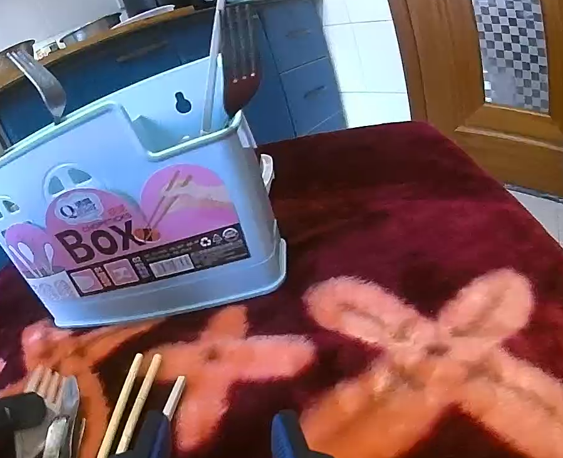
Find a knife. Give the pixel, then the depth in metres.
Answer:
[58, 442], 0.148 metres

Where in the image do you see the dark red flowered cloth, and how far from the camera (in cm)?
(437, 241), 24.8 cm

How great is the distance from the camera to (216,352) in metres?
0.20

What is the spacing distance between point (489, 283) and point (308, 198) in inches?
6.79

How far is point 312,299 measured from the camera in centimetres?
22.4

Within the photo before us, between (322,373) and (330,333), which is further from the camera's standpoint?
(330,333)

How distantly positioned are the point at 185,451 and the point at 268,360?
61 millimetres

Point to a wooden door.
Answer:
[500,15]

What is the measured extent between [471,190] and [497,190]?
26 millimetres

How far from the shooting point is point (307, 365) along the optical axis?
0.18m

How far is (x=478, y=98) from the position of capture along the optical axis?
1.24 metres

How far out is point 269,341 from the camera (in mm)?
195

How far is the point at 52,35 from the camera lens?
1.02 m

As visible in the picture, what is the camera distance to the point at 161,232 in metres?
0.21

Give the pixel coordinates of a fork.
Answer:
(49, 388)

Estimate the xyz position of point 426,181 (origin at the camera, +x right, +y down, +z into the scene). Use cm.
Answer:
(12.7, -4.7, 32.3)

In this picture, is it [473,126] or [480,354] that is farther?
[473,126]

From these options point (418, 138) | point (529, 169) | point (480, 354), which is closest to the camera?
point (480, 354)

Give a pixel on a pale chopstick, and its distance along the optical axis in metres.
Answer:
[175, 395], 0.169 metres

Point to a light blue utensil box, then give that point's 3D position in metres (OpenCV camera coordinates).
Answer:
(143,241), at (-0.080, 0.006, 0.215)

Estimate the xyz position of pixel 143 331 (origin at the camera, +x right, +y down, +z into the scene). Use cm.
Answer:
(-8.8, 6.4, 22.8)

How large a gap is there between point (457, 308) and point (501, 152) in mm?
1371

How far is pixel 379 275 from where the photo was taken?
230 millimetres
